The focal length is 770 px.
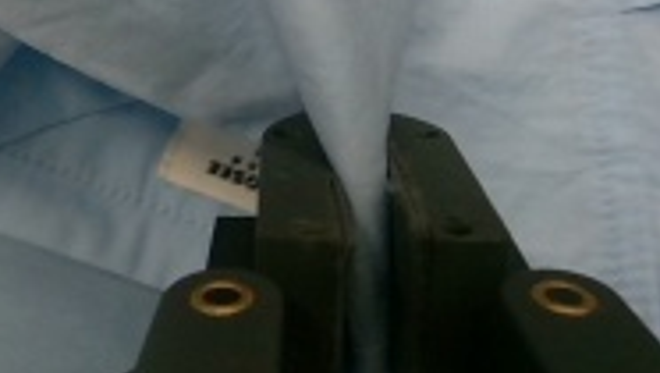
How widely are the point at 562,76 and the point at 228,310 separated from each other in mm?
103

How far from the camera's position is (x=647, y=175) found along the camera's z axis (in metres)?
0.137

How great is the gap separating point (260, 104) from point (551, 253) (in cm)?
5.2

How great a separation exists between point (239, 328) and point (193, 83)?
0.058 meters

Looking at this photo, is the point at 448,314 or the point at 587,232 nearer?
the point at 448,314

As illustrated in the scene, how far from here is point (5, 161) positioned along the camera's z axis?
12.7 centimetres

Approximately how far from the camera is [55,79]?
0.432ft

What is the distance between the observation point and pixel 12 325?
0.112 m

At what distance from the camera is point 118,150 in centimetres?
12.9

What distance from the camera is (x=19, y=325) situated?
11.2 cm

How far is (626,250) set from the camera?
0.127 metres

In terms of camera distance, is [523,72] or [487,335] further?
[523,72]

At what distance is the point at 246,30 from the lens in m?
0.106

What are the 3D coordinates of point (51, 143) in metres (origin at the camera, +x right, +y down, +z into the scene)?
(-0.048, -0.007, 0.129)

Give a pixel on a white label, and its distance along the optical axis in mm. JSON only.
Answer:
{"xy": [218, 165], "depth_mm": 130}

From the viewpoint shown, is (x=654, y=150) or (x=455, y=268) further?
(x=654, y=150)

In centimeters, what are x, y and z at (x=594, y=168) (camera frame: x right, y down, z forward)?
(4.6, -0.3, 13.8)
